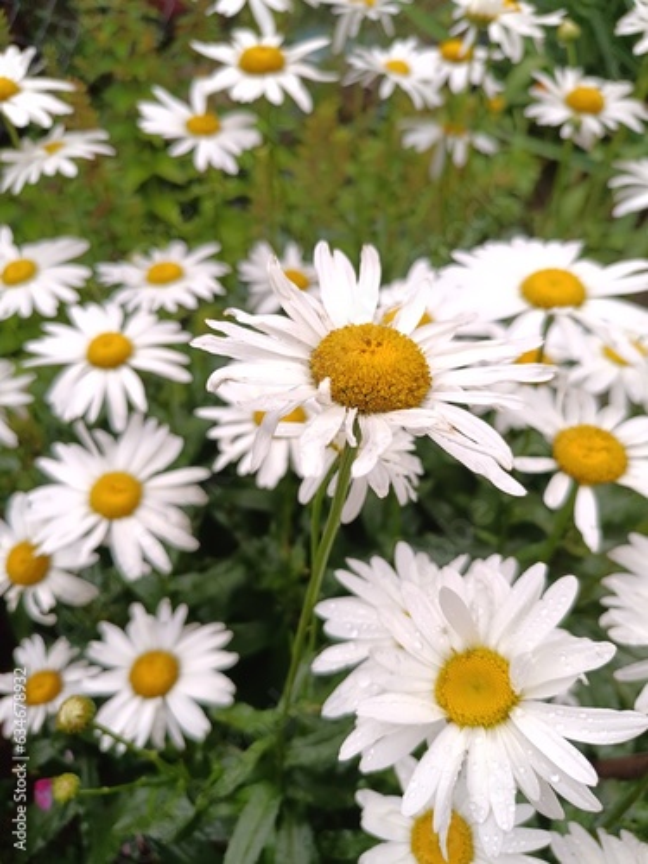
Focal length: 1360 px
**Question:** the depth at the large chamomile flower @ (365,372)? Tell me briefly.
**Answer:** 26.7 cm, roughly.

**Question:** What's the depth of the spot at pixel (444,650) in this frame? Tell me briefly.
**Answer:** I'd say 28.3 cm.

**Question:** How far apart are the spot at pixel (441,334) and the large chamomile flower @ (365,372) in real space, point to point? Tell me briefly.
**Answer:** Around 2.7 cm, point to point.

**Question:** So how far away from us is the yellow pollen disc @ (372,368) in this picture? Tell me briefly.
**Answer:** Approximately 26.7 cm.

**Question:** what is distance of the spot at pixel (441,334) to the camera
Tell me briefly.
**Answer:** The spot at pixel (441,334) sits about 28.7 cm away.

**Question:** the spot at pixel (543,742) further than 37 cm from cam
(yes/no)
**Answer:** No

